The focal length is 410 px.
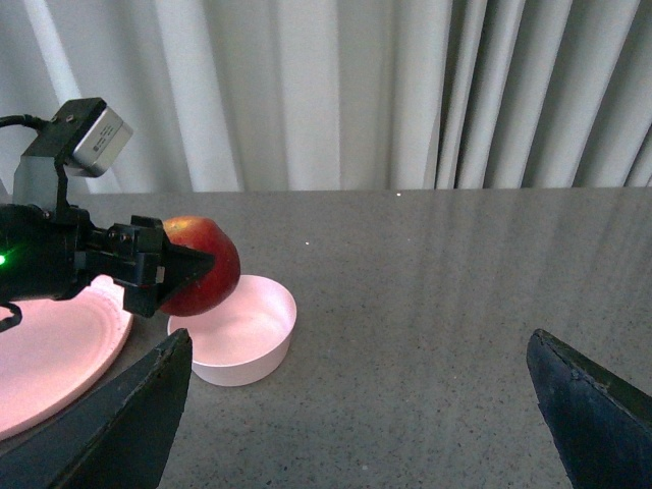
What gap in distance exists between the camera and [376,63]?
610mm

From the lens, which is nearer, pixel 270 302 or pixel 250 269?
pixel 270 302

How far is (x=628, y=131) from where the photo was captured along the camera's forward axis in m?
0.649

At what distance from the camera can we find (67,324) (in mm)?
441

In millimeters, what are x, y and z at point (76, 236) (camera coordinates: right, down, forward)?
(-159, -8, 257)

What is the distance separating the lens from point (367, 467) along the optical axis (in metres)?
0.309

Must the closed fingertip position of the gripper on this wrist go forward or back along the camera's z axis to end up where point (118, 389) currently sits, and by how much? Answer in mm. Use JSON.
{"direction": "back", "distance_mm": 24}

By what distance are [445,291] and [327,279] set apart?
5.68 inches

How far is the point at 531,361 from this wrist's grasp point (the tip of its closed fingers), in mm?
44

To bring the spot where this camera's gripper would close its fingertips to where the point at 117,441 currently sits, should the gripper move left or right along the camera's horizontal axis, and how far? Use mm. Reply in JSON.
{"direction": "left", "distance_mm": 44}

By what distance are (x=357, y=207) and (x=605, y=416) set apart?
2.030 ft

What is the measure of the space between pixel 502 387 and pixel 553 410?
312 mm

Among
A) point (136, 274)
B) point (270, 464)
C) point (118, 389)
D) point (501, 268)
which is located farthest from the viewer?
point (501, 268)

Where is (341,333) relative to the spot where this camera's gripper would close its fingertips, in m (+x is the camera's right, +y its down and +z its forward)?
(0.008, 0.067, 0.329)

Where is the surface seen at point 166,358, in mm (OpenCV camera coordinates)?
(-34, 23, 86)

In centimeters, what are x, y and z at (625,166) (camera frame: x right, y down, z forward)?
(50.7, -14.1, 68.2)

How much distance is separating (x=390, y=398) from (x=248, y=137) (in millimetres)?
514

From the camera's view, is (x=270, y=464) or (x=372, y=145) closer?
(x=270, y=464)

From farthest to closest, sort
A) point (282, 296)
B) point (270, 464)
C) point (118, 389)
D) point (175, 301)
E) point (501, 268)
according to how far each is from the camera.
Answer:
point (501, 268)
point (282, 296)
point (175, 301)
point (270, 464)
point (118, 389)

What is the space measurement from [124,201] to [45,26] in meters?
0.278

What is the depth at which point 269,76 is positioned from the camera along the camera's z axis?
0.642 metres

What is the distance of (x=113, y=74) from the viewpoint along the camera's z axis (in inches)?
24.62

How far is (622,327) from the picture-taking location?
0.430m

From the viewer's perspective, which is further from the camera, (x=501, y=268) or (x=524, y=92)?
(x=524, y=92)

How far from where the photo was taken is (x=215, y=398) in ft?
1.190

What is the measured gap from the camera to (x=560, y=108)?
636mm

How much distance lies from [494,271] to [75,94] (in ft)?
2.210
